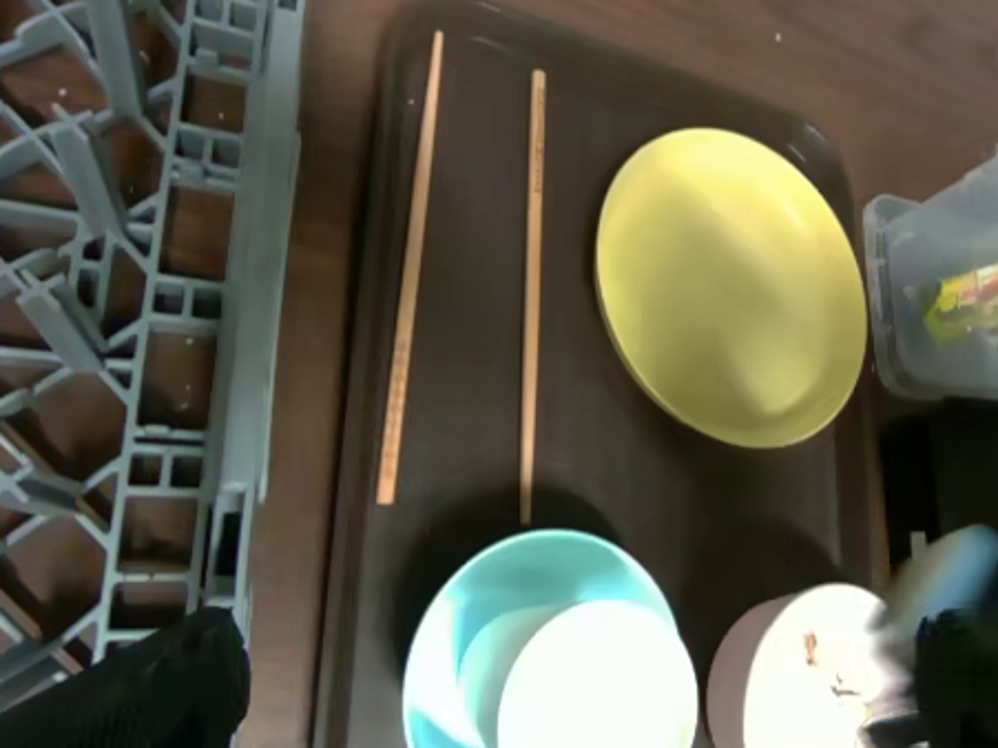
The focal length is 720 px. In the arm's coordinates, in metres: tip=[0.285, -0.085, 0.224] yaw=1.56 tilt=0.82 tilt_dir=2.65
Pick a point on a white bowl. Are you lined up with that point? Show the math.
White bowl: at (594, 695)
Where the gripper would land if it went straight down: (324, 600)
Offset right in the picture ~ 0.080 m
Offset up in the picture ~ -0.029 m
Picture right, in the arm's axes = (cos(yaw), sin(yaw)) = (cos(1.56), sin(1.56)) = (0.011, 1.000)
Picture up, in the arm's axes = (-sin(yaw), cos(yaw)) = (-1.000, 0.011)
Move = offset right * picture right + offset up * picture up = 0.080 * (0.011, 1.000) + (-0.029) * (-1.000, 0.011) = (0.030, 0.080) m
Target = tip + move = (0.285, -0.085) + (0.030, 0.080) = (0.315, -0.005) m
Length of the move = sqrt(0.030**2 + 0.080**2) = 0.085 m
Lined up (within 0.02 m)? 0.085 >= 0.02, so no
